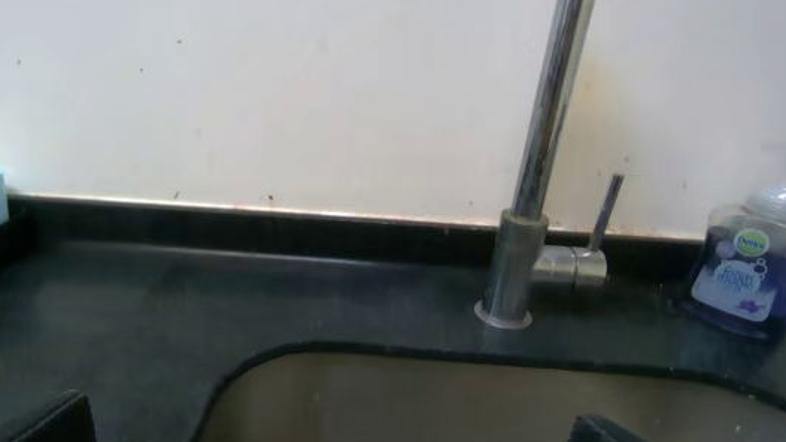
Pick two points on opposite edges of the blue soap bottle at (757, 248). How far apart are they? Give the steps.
Physical size ≈ 12.7 cm
Edge pixels: (730, 330), (779, 187)
Size in pixels = √((779 − 730)² + (330 − 187)²) = 151 px
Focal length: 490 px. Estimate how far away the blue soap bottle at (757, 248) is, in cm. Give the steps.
Distance from the camera = focal length × physical size / size in pixels = 490 × 12.7 / 151 = 41.2 cm
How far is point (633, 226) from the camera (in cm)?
50.2
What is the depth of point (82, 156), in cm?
49.8
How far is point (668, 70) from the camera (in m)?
0.437
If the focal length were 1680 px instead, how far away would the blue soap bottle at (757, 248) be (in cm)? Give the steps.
Distance from the camera = focal length × physical size / size in pixels = 1680 × 12.7 / 151 = 141.3 cm
